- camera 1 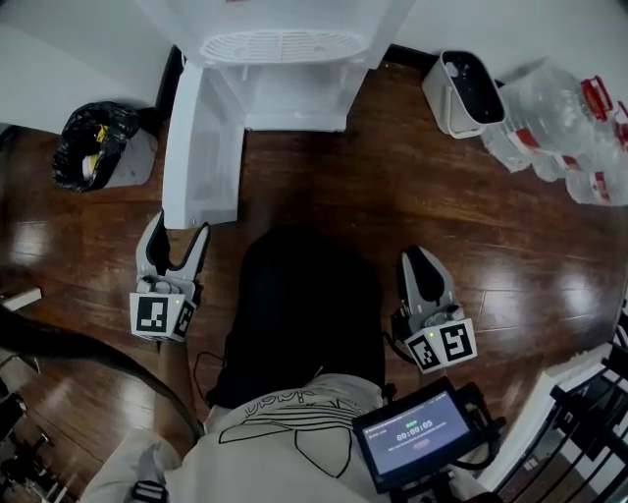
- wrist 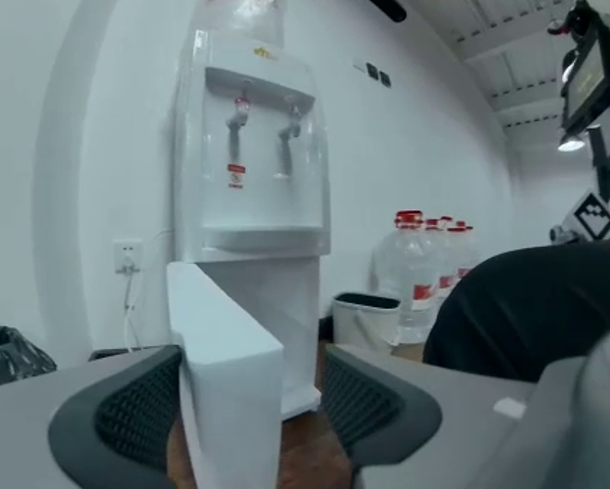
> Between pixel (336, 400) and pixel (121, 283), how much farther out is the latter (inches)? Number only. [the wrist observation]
15.2
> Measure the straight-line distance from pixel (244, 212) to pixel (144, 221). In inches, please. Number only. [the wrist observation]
13.9
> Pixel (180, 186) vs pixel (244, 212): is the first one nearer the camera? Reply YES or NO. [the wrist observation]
YES
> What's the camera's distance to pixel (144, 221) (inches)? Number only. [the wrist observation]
19.5
